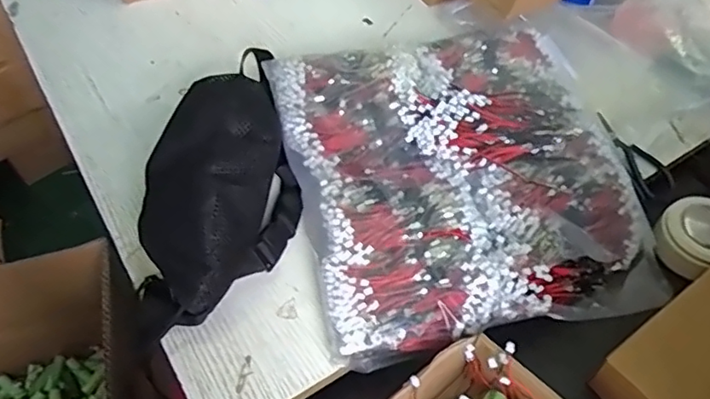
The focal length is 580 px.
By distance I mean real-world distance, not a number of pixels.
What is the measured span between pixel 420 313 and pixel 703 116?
1.432 feet

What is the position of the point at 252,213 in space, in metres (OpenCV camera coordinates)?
(-0.091, 0.013, 0.519)

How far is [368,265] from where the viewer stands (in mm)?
495

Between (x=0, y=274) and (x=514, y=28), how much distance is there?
2.108 ft

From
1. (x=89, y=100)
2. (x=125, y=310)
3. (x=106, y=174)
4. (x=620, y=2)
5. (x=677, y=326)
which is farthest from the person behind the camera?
(x=620, y=2)

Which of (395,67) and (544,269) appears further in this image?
(395,67)

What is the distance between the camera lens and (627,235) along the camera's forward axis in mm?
555

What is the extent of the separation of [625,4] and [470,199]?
17.28 inches

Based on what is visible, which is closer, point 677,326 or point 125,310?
point 677,326

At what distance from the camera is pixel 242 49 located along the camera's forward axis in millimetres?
709

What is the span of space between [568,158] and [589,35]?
10.02 inches

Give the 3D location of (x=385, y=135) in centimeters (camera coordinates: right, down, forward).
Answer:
(3.1, -6.6, 59.1)

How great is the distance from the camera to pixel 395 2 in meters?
0.815

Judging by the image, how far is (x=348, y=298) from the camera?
0.479 meters

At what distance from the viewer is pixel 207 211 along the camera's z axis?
1.500ft

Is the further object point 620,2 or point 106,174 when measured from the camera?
point 620,2

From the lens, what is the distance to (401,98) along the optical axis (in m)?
0.603

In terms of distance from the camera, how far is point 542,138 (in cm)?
56.3

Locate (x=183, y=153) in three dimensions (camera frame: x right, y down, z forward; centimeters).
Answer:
(-14.4, -3.9, 48.7)

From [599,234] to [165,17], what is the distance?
616 mm

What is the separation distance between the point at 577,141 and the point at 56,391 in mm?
691

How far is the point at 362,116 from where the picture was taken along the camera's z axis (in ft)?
1.963

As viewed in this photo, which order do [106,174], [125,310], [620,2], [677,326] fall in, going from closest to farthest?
[677,326]
[125,310]
[106,174]
[620,2]
